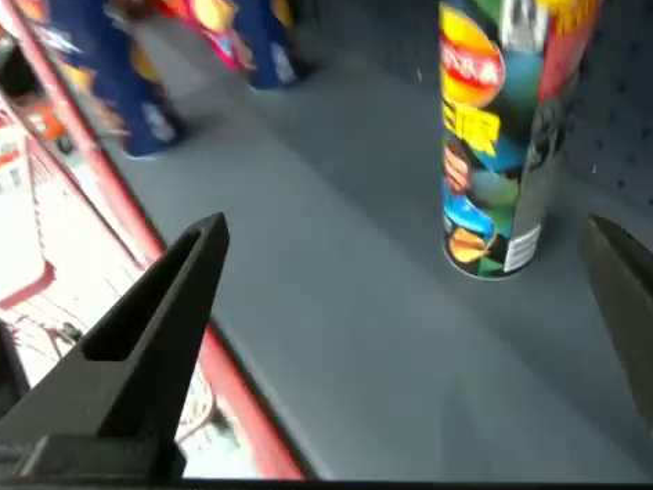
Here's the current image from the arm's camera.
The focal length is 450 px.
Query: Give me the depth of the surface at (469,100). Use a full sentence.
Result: In this image, the depth of the surface at (469,100) is roughly 7.6 inches.
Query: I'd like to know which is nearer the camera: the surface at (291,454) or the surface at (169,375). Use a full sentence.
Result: When the surface at (291,454) and the surface at (169,375) are compared by distance to the camera, the closer is the surface at (169,375).
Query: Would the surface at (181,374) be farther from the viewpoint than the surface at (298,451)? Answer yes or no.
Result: no
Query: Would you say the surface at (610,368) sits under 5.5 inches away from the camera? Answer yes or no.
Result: no
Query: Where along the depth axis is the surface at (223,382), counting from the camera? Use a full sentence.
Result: The estimated depth of the surface at (223,382) from the camera is 11.2 inches.
